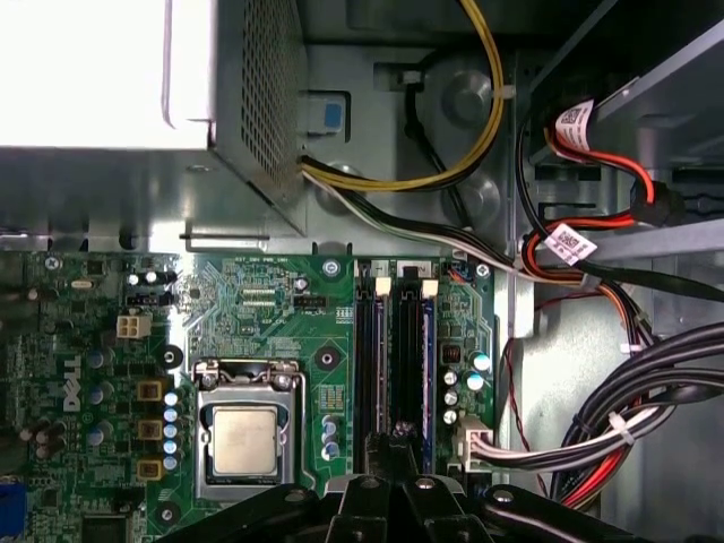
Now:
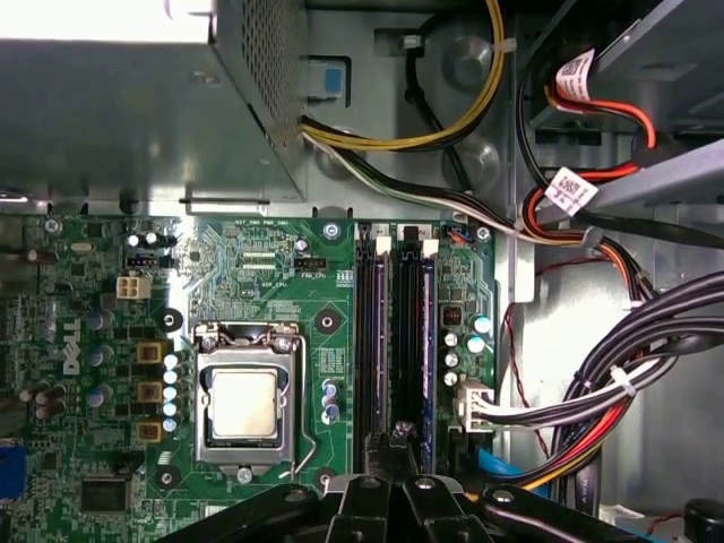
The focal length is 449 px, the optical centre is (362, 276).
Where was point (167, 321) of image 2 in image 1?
[168, 358]
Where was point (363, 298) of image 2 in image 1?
[363, 335]
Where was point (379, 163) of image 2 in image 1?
[379, 200]
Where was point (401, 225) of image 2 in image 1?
[400, 262]
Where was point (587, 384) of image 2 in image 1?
[586, 428]
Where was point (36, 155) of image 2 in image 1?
[37, 209]
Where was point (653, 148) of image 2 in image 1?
[651, 204]
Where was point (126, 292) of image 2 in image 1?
[126, 331]
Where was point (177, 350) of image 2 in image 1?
[177, 386]
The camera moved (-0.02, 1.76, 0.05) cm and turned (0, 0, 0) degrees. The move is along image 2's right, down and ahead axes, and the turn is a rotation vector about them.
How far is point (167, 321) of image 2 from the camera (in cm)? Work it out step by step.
In image 1: (168, 358)
Lens distortion: small
With the camera's turn undone = (168, 358) rotated by (0, 0, 0) degrees = (168, 358)
Disparity in y = 358 - 321 = 37 px
Pixels from centre = 358 - 276 = 82 px
Depth = (focal length * move down - pixels from centre * move ahead) / disparity = (449 * 1.76 - 82 * 0.05) / 37 = (790.24 - 4.1) / 37 = 786.14 / 37 = 21.2 cm
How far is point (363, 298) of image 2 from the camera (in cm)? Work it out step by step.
In image 1: (363, 335)
Lens distortion: small
With the camera's turn undone = (363, 335) rotated by (0, 0, 0) degrees = (363, 335)
Disparity in y = 335 - 298 = 37 px
Pixels from centre = 335 - 276 = 59 px
Depth = (focal length * move down - pixels from centre * move ahead) / disparity = (449 * 1.76 - 59 * 0.05) / 37 = (790.24 - 2.95) / 37 = 787.29 / 37 = 21.3 cm
